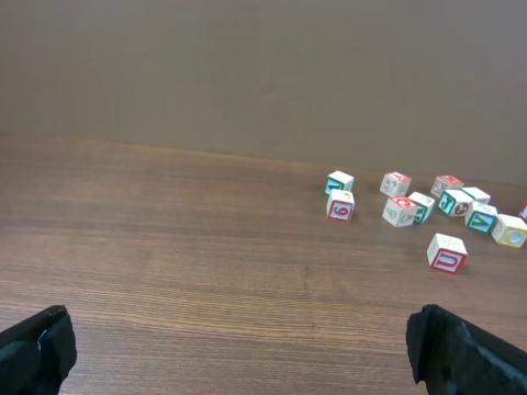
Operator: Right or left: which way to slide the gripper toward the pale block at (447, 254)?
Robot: right
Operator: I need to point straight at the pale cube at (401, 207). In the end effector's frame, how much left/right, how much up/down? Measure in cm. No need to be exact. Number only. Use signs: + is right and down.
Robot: (20, 15)
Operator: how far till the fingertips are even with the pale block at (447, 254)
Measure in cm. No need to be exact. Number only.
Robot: 26
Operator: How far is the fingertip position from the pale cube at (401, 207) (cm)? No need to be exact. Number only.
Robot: 43
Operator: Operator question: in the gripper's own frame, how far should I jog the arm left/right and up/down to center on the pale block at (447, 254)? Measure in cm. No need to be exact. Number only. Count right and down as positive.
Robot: (22, 16)
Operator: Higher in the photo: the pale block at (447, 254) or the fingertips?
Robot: the pale block at (447, 254)
